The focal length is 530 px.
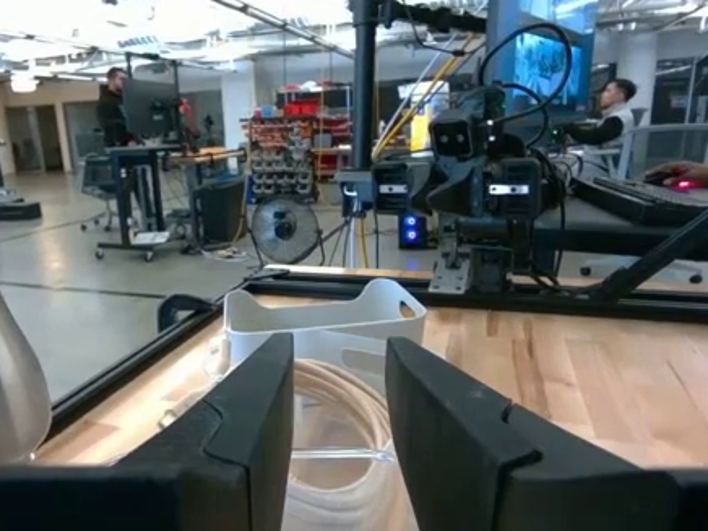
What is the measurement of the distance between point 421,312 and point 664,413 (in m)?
0.23

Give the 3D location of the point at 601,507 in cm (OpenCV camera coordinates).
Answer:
(2.0, 2.0, 4.5)

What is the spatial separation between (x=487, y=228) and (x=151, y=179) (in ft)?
13.43

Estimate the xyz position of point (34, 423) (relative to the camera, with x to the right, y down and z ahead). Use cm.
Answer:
(-15.1, 7.5, 23.2)

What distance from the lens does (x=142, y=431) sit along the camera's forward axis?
45.1 centimetres

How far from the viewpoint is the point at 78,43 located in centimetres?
496.2

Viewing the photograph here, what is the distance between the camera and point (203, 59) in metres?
5.16

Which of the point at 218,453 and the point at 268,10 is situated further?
the point at 268,10

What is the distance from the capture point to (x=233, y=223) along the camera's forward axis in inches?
180.21

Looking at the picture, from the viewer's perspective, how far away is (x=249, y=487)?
0.197 ft

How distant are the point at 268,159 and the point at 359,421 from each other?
4.67m

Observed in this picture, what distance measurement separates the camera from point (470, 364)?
59.2cm

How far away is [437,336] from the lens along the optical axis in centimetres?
66.9

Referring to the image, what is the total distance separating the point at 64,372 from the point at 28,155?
4216 millimetres

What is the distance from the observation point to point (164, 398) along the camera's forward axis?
0.51 meters

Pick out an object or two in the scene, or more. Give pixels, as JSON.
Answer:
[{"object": "cable coils", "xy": [327, 406]}]

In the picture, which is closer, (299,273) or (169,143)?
(299,273)

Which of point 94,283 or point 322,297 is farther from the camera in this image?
point 94,283
